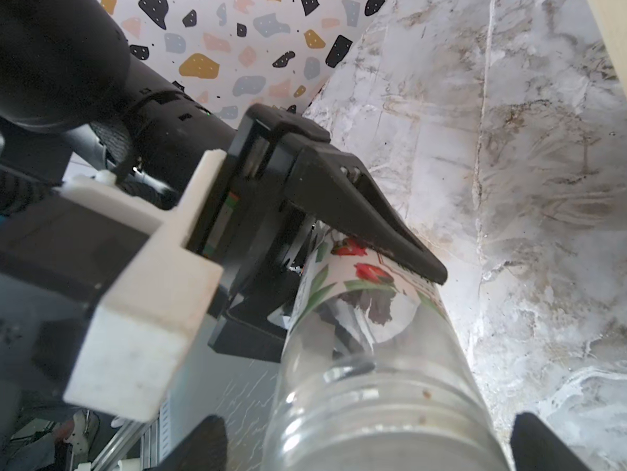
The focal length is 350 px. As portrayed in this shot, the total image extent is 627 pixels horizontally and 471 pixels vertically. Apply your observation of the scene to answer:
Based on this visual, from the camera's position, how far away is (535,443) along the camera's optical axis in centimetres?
7.5

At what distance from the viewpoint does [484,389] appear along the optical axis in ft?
0.92

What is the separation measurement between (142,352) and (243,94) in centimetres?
65.6

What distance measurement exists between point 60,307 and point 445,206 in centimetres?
33.8

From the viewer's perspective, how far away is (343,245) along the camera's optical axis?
0.15 m

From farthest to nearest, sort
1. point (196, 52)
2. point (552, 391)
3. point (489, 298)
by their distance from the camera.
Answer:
point (196, 52), point (489, 298), point (552, 391)

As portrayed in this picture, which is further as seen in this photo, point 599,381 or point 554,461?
point 599,381

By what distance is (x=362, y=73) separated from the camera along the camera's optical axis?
538mm

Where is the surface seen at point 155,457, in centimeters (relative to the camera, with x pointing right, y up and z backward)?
(-27.5, -37.0, -69.6)

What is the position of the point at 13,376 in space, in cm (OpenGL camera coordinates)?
(-6.2, -2.8, -8.7)

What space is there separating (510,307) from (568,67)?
21.3cm

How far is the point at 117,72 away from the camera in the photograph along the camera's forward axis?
0.16 meters

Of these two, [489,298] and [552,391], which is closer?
[552,391]

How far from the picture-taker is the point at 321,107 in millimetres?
599

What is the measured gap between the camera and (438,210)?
0.36 metres

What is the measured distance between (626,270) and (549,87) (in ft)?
0.57

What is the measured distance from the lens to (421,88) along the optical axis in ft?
1.41

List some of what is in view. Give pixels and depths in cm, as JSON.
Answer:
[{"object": "green-and-red flower label", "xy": [371, 276], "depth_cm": 12.5}]
